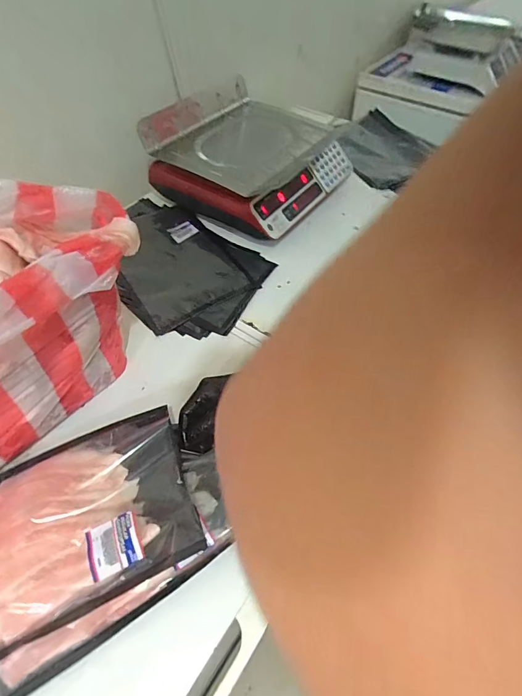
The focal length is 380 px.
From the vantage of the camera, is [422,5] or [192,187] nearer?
[192,187]

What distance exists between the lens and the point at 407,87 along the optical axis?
4.083 feet

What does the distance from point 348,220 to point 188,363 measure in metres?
0.48

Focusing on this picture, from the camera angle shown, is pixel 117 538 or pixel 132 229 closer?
pixel 117 538

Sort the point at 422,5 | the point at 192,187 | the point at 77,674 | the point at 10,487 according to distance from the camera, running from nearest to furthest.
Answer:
1. the point at 77,674
2. the point at 10,487
3. the point at 192,187
4. the point at 422,5

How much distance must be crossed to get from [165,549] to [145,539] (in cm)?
2.5

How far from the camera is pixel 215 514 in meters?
0.46

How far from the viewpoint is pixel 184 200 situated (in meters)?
0.78

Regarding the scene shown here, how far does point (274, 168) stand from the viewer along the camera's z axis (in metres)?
0.94

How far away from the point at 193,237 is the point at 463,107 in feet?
3.54

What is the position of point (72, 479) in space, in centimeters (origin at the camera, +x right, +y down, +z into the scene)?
(-21.4, 15.0, 42.8)

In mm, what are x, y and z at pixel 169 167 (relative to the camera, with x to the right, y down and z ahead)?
(-181, -357, 746)

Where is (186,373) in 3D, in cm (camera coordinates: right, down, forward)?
(-11.6, 4.0, 58.4)

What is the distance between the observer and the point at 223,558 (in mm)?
417

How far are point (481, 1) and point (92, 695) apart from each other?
8.384 ft

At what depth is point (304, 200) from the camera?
0.77 metres

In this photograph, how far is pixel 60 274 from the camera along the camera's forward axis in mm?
386

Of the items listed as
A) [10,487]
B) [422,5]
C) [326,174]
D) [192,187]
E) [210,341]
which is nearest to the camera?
[10,487]

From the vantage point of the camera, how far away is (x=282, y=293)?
2.274ft

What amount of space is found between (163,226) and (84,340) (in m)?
0.39

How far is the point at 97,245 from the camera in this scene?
424mm

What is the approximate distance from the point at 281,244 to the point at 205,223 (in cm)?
16.7

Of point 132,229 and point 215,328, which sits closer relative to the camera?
point 132,229
